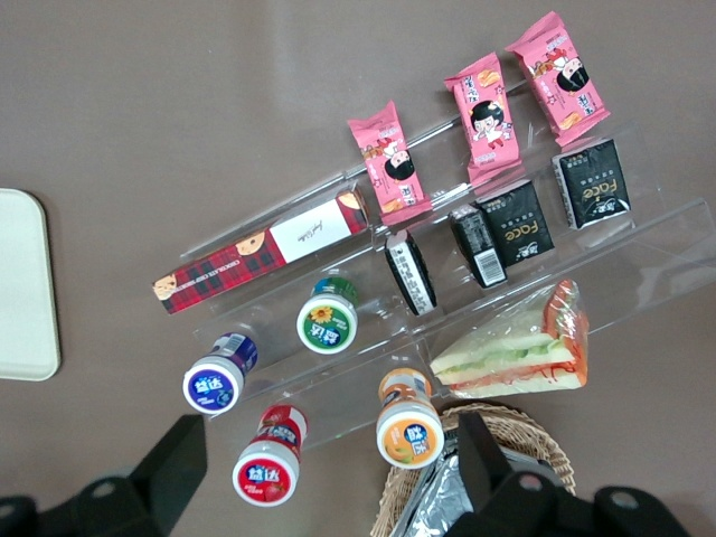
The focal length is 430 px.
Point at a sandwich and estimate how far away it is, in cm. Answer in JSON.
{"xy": [515, 352], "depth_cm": 33.1}
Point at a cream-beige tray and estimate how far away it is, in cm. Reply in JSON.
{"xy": [22, 285], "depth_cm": 57.8}
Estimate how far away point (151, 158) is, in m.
0.53
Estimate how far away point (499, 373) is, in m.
0.35
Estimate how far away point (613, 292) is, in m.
0.55
